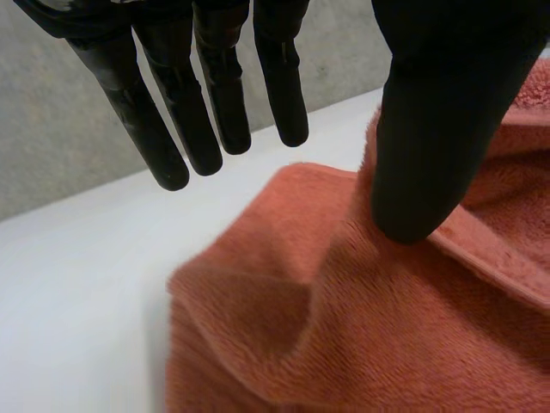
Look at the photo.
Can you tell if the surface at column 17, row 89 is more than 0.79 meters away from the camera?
No
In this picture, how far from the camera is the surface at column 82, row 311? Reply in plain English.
The surface at column 82, row 311 sits about 0.260 meters away.
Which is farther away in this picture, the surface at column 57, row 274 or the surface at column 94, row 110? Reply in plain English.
The surface at column 94, row 110 is farther.
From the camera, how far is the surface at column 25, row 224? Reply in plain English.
I'd estimate 0.499 meters.
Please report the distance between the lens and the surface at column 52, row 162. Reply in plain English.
Around 0.570 meters.
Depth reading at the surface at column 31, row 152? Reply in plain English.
Somewhere near 0.553 meters.
